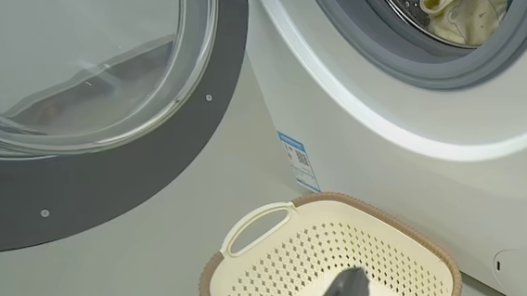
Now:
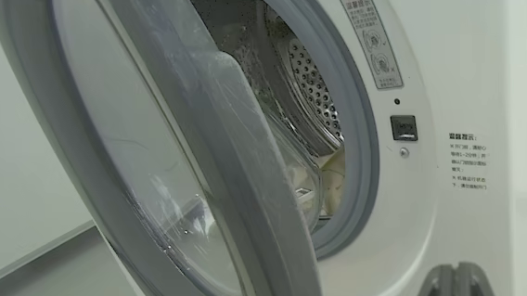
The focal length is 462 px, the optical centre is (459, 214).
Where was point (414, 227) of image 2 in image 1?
out of view
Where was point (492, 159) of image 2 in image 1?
out of view
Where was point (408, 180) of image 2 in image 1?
out of view
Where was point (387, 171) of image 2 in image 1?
out of view
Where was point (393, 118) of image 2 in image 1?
out of view
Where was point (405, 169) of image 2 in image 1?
out of view
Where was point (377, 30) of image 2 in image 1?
out of view
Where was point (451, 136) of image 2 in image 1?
out of view
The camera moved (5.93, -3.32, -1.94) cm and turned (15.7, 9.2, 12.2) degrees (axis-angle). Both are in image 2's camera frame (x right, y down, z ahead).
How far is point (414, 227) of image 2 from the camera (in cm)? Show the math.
Match in image 1: out of view, so can't triangulate
Depth by eye ≈ 42.8 cm
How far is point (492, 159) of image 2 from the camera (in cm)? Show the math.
Match in image 1: out of view, so can't triangulate
Depth by eye ≈ 34.6 cm
